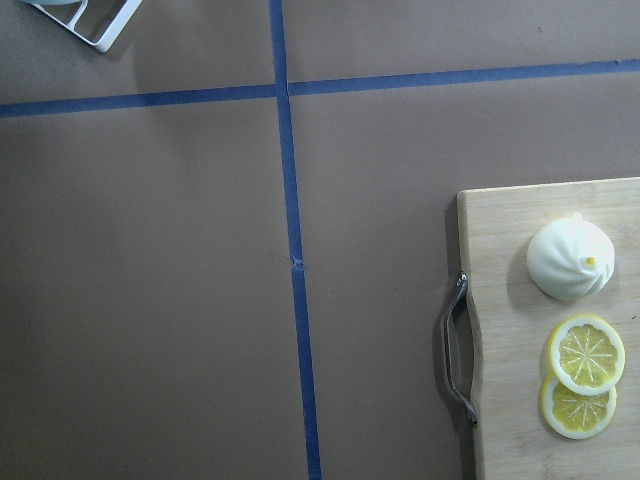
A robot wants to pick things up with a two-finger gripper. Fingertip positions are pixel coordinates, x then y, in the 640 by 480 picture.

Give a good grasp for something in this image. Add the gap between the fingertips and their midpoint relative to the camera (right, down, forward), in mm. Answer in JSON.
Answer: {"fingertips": [[560, 313], [566, 204]], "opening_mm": 80, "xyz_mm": [177, 12, 338]}

